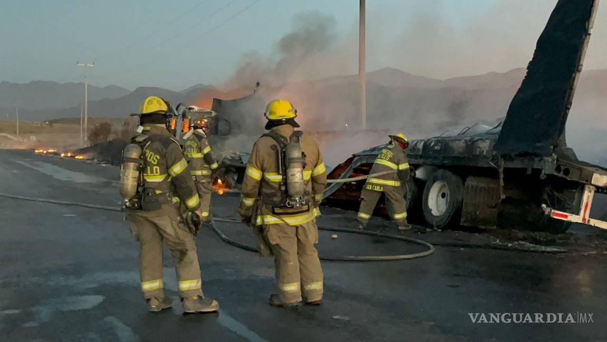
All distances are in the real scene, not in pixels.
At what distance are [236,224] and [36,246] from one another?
11.1 feet

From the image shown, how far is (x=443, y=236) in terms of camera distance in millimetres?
9922

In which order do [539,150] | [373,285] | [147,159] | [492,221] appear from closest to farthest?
1. [147,159]
2. [373,285]
3. [539,150]
4. [492,221]

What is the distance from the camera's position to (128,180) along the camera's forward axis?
5.22 m

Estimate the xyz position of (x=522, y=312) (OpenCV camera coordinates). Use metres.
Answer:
(1.89, 1.22, 5.41)

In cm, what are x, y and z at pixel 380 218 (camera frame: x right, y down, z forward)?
(150, 92, 1227)

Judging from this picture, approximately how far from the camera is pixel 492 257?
314 inches

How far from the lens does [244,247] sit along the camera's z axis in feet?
27.1

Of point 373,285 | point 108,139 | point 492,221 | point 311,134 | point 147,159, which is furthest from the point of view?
point 108,139

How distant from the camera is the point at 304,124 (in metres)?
25.1

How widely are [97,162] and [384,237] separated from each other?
28839mm

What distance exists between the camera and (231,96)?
979 inches

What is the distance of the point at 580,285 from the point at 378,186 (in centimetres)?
436

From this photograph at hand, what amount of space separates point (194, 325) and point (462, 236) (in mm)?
5908

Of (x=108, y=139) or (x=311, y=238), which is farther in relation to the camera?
(x=108, y=139)

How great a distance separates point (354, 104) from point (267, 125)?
25500 millimetres

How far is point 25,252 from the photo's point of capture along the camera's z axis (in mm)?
8188

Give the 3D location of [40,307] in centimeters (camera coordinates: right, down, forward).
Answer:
(-229, 119, 546)

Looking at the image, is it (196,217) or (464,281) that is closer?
(196,217)

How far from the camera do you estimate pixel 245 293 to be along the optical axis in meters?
6.04

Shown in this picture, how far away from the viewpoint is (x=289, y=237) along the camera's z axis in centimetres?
550

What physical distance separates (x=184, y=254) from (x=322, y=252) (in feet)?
10.7

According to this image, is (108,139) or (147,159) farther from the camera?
(108,139)
